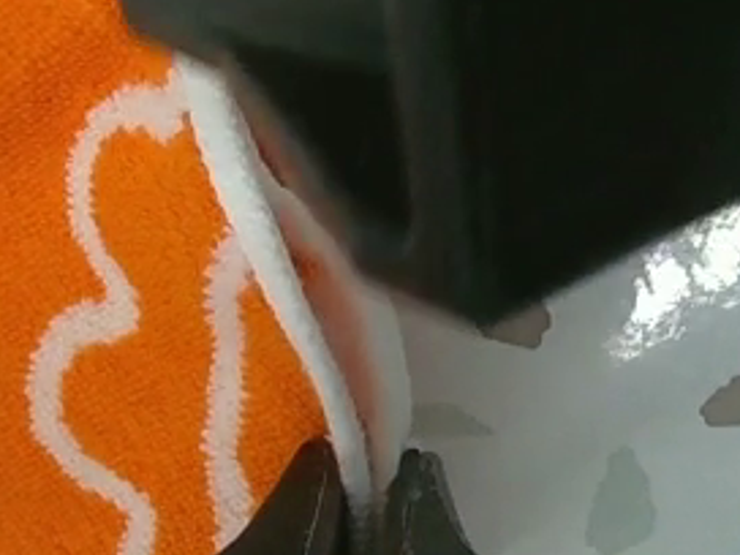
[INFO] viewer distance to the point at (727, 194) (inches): 1.9
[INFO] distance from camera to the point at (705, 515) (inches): 7.1
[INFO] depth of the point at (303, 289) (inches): 5.6
